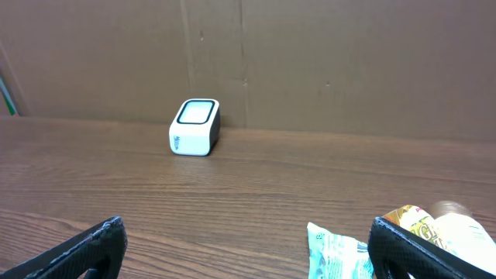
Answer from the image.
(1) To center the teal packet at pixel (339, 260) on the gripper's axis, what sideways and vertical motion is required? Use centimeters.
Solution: 9.7 centimeters to the right and 15.1 centimeters down
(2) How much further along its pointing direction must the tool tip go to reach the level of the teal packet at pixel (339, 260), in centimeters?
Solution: Roughly 11.2 centimeters
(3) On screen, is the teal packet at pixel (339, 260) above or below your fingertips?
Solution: Below
